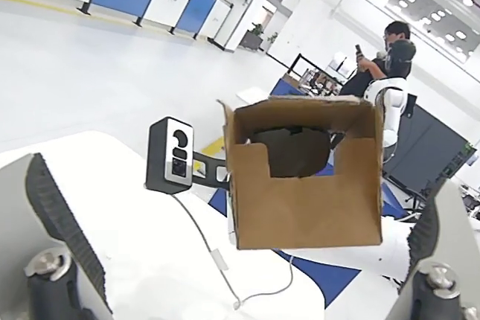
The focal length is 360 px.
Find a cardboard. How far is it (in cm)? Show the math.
Location: (312, 211)
Edges: (229, 173), (380, 171)
Size in pixels = √((380 - 229)² + (173 - 171)²) = 151 px
Actual size ≈ 8.2 cm
Depth = focal length × actual size / size in pixels = 360 × 8.2 / 151 = 19.5 cm
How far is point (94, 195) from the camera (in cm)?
57.9
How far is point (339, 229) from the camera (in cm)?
19.4
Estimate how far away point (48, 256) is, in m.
0.084
